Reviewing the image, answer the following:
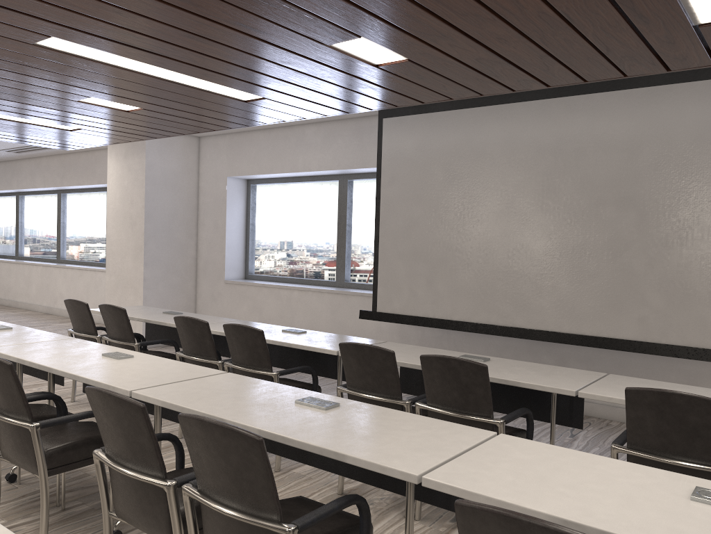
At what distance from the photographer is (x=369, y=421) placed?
7.94 ft

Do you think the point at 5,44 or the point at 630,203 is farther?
the point at 630,203

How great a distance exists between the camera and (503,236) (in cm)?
536

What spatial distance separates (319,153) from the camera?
7448 millimetres

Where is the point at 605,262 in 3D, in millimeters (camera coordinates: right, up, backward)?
(1969, 38, -4845)

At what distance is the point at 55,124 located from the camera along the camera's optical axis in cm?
561

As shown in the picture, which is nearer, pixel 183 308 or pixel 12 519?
pixel 12 519

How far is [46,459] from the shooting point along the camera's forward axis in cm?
281

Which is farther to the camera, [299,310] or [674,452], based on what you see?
[299,310]

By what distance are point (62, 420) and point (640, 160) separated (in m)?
4.25

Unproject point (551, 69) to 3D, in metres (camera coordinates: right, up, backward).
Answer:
(1.08, 1.08, -3.38)

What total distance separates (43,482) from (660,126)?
15.0 feet

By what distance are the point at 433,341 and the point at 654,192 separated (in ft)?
8.94

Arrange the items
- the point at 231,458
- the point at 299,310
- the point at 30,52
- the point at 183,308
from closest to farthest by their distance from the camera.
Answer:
the point at 231,458, the point at 30,52, the point at 299,310, the point at 183,308

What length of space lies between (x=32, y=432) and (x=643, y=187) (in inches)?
170

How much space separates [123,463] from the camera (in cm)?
225

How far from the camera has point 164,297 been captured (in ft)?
27.8

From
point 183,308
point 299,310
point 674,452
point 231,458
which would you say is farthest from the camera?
point 183,308

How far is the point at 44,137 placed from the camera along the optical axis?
20.6 feet

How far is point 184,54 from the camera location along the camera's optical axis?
331 centimetres

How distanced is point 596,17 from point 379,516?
2677mm

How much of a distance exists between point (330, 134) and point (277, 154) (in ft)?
2.91

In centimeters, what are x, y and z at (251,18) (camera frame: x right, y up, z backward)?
(-47, 111, -274)
